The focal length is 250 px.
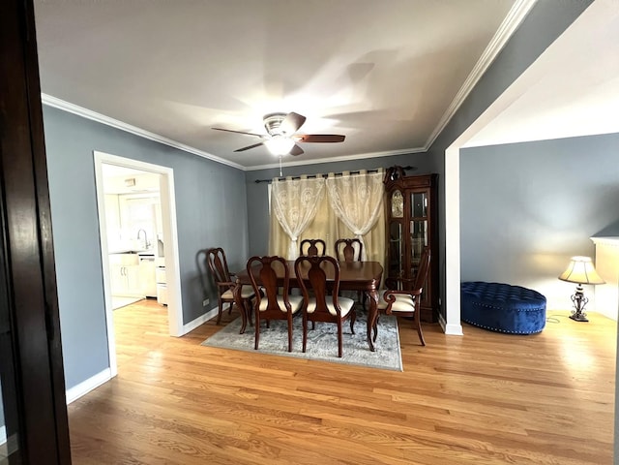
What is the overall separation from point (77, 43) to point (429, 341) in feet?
12.3

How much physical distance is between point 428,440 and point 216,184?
3822mm

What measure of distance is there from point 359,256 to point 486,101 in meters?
2.72

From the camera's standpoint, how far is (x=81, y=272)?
2.20m

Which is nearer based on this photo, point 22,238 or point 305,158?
point 22,238

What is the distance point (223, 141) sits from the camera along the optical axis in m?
3.22

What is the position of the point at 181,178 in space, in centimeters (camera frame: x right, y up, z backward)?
(-165, 69, -329)

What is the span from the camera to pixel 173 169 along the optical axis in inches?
125

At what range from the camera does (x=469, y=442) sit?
1.58 m

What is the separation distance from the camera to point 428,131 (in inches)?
122

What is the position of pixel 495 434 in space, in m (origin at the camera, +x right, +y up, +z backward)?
(1.19, -1.29, -1.63)

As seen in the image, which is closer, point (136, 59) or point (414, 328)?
point (136, 59)

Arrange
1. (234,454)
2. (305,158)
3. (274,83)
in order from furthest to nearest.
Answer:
(305,158), (274,83), (234,454)

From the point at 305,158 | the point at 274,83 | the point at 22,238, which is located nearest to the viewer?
the point at 22,238

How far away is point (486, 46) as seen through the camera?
1528 millimetres

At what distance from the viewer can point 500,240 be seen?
146 inches

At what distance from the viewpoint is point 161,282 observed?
4.46m

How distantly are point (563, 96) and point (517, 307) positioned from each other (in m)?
2.14

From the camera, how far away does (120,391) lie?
7.16ft

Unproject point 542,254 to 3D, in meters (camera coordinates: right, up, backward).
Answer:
(3.27, -0.31, -3.58)

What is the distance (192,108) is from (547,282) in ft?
16.1

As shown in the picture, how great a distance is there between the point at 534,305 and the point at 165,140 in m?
4.66

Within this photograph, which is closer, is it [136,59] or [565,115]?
[136,59]
